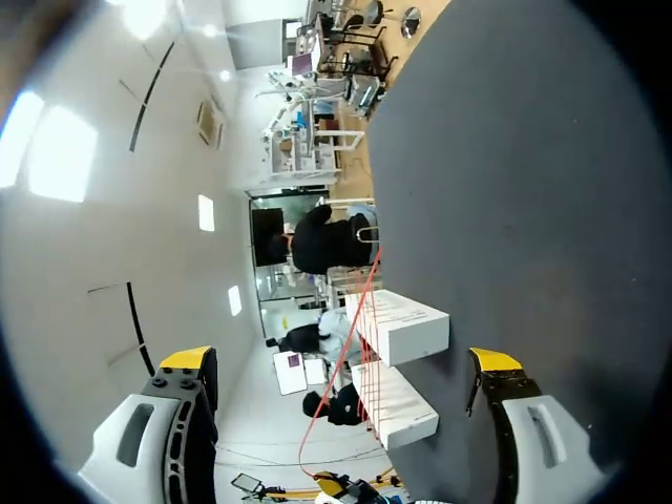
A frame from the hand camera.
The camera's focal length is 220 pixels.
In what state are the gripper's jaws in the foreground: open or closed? Open, with a wide gap
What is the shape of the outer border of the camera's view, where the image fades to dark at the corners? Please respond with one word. Circular
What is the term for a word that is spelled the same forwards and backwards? A palindrome
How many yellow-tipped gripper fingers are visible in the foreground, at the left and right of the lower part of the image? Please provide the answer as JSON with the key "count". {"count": 2}
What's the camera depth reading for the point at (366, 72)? 1.76 m
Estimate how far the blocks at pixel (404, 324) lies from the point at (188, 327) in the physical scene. 3.13 m
